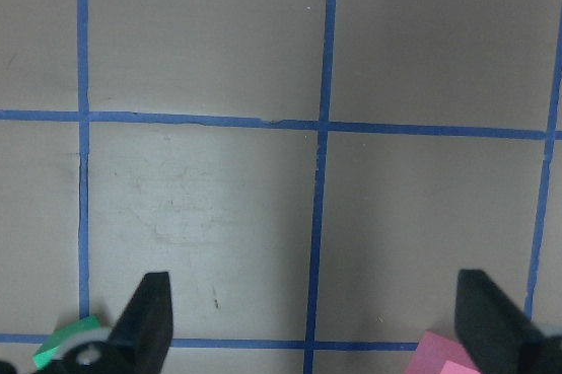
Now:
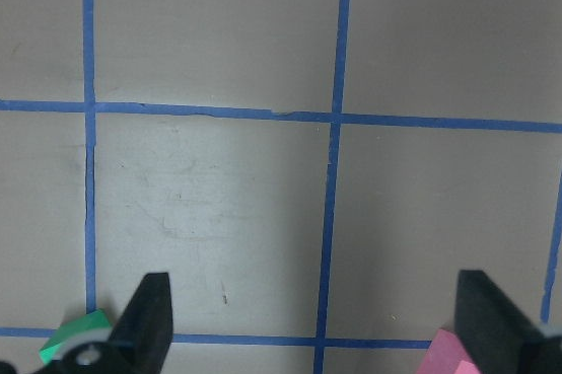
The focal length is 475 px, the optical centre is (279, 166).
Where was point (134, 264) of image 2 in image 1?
[127, 269]
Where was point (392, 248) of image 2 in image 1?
[378, 252]
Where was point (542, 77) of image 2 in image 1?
[520, 86]
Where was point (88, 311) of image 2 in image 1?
[81, 317]
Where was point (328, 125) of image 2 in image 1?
[315, 132]
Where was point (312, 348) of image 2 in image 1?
[302, 351]
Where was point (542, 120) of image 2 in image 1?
[521, 127]
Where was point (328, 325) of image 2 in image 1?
[317, 328]
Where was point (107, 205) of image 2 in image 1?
[100, 211]
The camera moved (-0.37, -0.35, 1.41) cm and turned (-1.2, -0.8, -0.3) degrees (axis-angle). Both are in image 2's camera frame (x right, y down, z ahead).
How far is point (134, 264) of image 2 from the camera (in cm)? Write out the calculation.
Match in image 1: (127, 269)
Lens distortion: small
Corrected for the turn = (127, 269) rotated by (1.2, 0.8, 0.3) degrees = (134, 257)
Parallax in y = 257 - 264 = -7 px, too small to triangulate
Depth by eye ≈ 47.9 cm
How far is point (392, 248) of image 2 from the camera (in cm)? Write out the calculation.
Match in image 1: (378, 252)
Lens distortion: small
Corrected for the turn = (378, 252) rotated by (1.2, 0.8, 0.3) degrees = (384, 243)
Parallax in x = 384 - 392 = -8 px, too small to triangulate
Depth by eye ≈ 48.6 cm
